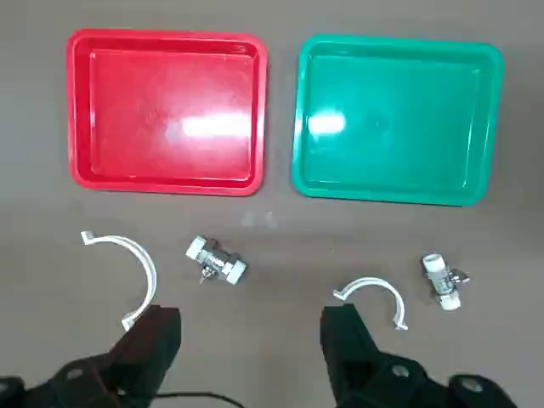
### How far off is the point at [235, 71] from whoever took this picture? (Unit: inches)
22.0 in.

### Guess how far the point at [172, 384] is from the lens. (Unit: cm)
63.5 cm.

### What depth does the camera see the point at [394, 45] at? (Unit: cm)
53.0 cm.

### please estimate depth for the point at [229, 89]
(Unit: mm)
563 mm.

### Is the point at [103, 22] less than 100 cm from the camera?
Yes.

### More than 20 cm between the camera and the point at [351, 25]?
Yes.

